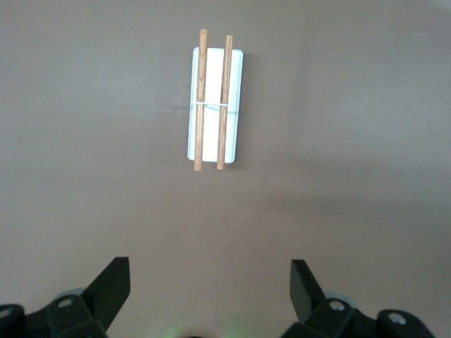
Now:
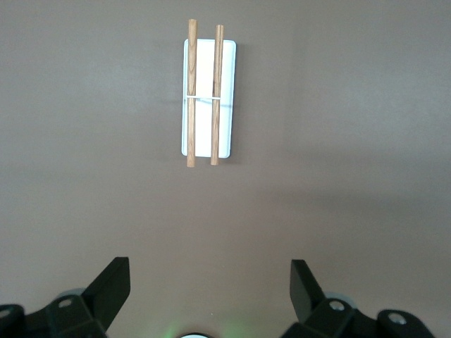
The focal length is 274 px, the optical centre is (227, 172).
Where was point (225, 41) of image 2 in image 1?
[233, 51]
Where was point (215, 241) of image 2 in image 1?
[218, 245]
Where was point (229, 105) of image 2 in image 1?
[235, 112]
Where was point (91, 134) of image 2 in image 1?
[99, 137]
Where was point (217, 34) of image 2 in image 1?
[226, 44]
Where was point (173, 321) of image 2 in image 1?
[173, 324]
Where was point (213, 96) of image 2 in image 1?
[221, 103]
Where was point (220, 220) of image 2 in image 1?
[224, 224]
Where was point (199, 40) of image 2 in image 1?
[209, 49]
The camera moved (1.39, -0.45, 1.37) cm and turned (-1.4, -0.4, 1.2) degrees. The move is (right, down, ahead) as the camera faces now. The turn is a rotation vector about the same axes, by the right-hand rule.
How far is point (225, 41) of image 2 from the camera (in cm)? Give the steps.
Match in image 1: (233, 51)
Lens distortion: small
Corrected for the turn = (233, 51) rotated by (1.4, 0.4, -1.2) degrees = (232, 43)
Parallax in x = 232 - 225 = 7 px, too small to triangulate
Estimated depth ~ 55.0 cm
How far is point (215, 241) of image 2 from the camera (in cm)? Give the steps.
Match in image 1: (218, 245)
Lens distortion: small
Corrected for the turn = (218, 245) rotated by (1.4, 0.4, -1.2) degrees = (221, 238)
Parallax in x = 221 - 215 = 6 px, too small to triangulate
Estimated depth ~ 64.2 cm
